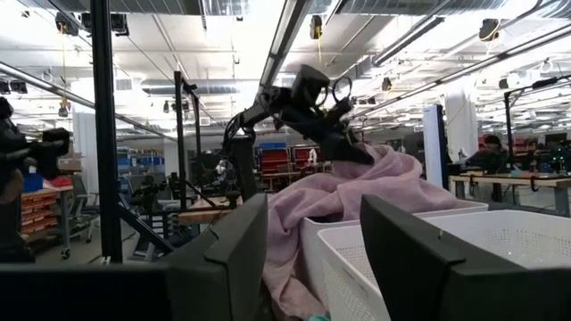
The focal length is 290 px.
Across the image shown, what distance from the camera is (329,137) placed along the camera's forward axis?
57.2 cm

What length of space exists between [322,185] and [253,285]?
469 millimetres

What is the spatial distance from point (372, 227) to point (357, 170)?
1.567 ft

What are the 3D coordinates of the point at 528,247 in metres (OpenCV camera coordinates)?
(0.311, 0.112, 0.363)

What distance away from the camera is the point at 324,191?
0.535m

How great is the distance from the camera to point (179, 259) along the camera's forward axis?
59mm

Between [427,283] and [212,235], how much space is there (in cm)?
5.1

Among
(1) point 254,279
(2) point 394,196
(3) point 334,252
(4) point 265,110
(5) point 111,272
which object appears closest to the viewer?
(5) point 111,272

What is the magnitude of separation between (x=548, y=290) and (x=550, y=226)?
1.388ft

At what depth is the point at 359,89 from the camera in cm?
535.8

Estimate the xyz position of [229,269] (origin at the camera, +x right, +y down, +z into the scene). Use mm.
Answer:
(-12, 24, 61)

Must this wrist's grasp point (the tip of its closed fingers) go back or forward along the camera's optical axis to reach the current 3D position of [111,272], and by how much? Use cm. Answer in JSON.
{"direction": "back", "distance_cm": 7.6}

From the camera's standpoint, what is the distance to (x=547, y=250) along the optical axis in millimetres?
343

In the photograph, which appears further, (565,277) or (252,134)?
(252,134)

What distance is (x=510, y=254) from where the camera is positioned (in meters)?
0.379

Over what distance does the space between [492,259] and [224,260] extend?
0.186 feet

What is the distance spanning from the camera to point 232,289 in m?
0.064

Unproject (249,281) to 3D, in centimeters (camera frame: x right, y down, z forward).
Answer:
(-1.0, 3.5, 8.1)

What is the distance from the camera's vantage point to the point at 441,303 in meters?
0.060

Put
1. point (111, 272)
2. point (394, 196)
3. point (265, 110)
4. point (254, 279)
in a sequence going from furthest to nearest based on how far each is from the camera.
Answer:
point (265, 110) > point (394, 196) > point (254, 279) > point (111, 272)

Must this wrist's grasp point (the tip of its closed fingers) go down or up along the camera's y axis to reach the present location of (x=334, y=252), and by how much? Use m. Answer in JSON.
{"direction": "down", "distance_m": 0.071}

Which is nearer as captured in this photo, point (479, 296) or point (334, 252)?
point (479, 296)

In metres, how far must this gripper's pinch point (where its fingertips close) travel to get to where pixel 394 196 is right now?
0.401

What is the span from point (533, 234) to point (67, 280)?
477 mm

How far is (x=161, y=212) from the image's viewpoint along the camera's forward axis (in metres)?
2.294

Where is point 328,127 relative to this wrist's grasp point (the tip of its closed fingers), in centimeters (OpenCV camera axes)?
(7.8, -8.4, 47.3)

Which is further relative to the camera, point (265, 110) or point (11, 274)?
point (265, 110)
